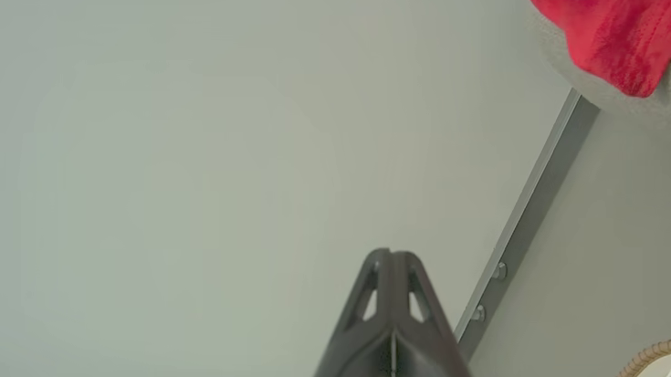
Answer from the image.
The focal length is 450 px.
Estimate depth: the point at (386, 6).
59.1 cm.
How far into the scene is the point at (378, 44), counting from the camera?
60.9 cm.
Estimate, in the real 3D scene, the distance from the point at (172, 290) to the point at (349, 101).
41.4 cm.
Give me the depth of the point at (151, 306).
74.4 cm.
Which one's nearer, the point at (349, 101) or the point at (577, 20)?
The point at (577, 20).
From the camera's point of view, is the point at (172, 290) more than 100 cm away?
Nope.
depth from camera for the point at (129, 211)
67.3 cm.
How far are the point at (378, 44) and the point at (577, 20) from each other?
39.6 cm.
